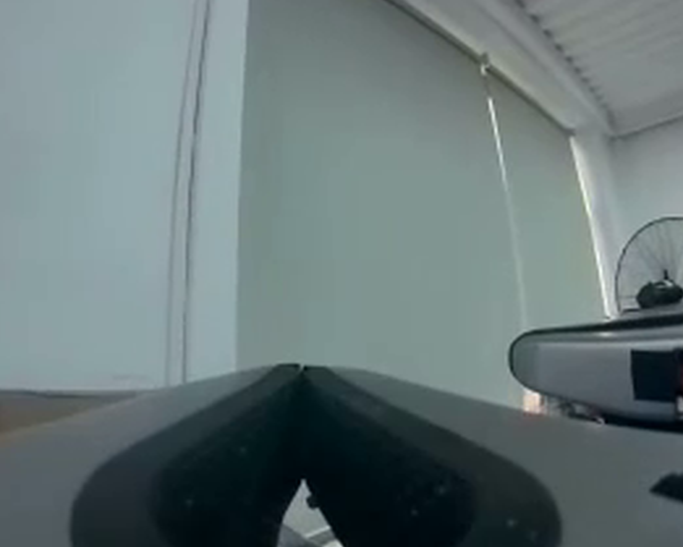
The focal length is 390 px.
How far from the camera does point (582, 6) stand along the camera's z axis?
2.081m

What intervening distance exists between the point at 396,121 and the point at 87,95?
1180 mm

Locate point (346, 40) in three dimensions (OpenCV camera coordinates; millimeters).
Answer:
(34, -884, 1339)

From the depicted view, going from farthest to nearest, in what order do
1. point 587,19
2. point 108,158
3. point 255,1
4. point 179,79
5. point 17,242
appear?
point 587,19
point 255,1
point 179,79
point 108,158
point 17,242

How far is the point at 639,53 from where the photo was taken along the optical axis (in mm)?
2599

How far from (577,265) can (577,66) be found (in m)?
1.656

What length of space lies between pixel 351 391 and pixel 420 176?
60.37 inches

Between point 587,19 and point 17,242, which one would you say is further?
point 587,19

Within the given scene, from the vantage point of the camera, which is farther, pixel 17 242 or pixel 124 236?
pixel 124 236

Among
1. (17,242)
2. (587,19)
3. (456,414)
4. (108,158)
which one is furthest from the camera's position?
(587,19)

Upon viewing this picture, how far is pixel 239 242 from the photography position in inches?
38.46

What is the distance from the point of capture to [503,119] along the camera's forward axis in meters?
2.266

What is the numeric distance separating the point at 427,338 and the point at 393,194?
21.21 inches

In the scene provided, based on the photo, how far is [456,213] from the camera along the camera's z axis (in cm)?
170.7

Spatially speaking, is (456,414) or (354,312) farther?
(354,312)

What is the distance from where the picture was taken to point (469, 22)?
187.5cm

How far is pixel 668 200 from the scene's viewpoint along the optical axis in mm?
3413

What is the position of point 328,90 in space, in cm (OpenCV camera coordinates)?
(-3.8, -61.9, 124.4)

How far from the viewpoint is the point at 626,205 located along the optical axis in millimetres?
3659

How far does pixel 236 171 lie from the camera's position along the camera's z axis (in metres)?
0.754

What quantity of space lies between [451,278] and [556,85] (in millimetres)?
2136

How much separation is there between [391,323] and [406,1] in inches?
59.01

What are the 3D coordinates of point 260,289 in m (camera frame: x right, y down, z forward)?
(-0.206, 0.044, 1.011)
